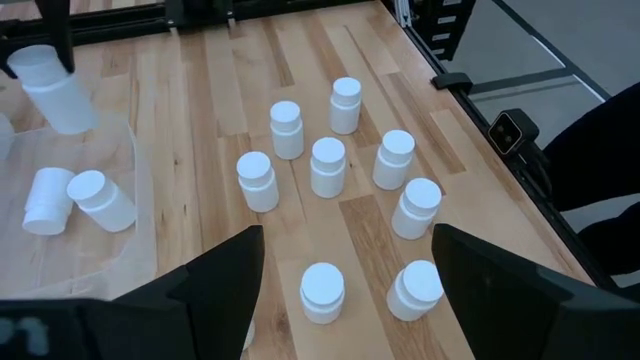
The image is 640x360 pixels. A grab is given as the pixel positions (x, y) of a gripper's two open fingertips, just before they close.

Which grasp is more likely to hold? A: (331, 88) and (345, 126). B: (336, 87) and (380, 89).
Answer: A

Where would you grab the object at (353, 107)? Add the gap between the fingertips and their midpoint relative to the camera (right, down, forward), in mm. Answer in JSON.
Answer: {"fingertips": [[322, 104], [367, 107]], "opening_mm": 60, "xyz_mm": [30, -104, 435]}

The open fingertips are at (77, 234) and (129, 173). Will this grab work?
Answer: Yes

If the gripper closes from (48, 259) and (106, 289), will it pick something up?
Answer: No

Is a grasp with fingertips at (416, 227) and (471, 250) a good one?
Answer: No

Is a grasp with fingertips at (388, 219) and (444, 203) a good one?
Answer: Yes

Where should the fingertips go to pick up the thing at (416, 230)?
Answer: [[390, 196], [442, 221]]

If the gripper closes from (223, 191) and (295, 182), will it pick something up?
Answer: Yes

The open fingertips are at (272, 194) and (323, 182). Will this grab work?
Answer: No

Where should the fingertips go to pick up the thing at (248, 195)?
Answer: [[232, 189], [283, 175]]

